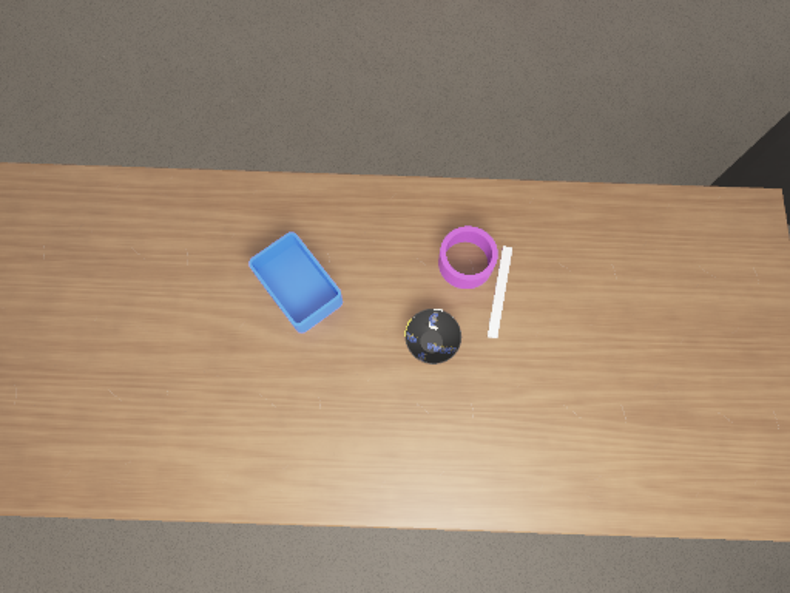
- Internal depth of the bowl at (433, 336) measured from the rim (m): 0.041 m
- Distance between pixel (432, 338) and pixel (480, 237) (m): 0.187 m
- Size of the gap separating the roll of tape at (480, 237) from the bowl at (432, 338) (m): 0.059 m
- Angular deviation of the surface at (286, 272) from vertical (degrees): 90°
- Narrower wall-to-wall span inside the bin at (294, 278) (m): 0.083 m
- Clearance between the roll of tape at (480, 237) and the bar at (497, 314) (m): 0.011 m
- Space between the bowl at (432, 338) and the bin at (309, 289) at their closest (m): 0.116 m
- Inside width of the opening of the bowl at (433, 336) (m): 0.087 m
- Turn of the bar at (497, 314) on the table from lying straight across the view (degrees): 78°
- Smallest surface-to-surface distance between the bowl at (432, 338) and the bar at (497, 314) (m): 0.055 m
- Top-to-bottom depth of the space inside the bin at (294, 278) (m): 0.044 m
